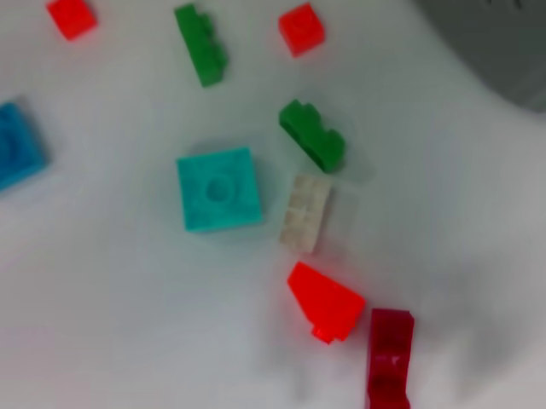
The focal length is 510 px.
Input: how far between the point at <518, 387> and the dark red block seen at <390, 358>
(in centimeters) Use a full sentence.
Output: The point at <518, 387> and the dark red block seen at <390, 358> sit about 5.5 centimeters from each other.
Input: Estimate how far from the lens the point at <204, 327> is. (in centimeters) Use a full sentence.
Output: The point at <204, 327> has a depth from the camera of 21.7 centimeters.
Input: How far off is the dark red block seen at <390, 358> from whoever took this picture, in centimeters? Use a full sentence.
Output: Measured from the camera, the dark red block seen at <390, 358> is 20.7 centimeters away.
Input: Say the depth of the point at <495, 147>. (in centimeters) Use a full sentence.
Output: The point at <495, 147> appears at a camera distance of 22.9 centimeters.
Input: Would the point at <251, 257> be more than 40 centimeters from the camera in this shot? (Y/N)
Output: N
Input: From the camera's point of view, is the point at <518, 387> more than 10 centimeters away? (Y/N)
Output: Y
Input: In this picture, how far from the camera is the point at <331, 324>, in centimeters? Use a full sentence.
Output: Along the camera's viewing axis, the point at <331, 324> is 20.6 centimeters out.
